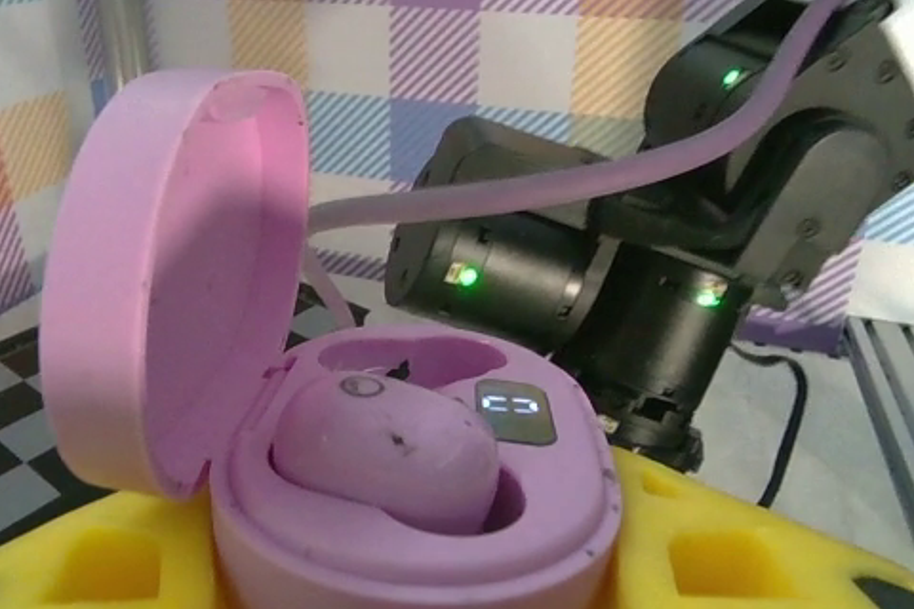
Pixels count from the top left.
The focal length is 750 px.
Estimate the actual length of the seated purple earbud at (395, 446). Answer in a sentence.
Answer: That's around 2.0 cm.
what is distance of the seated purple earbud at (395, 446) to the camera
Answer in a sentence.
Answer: I'd say 6.4 cm.
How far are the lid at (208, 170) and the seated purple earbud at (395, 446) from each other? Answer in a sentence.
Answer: It comes to 3.7 cm.
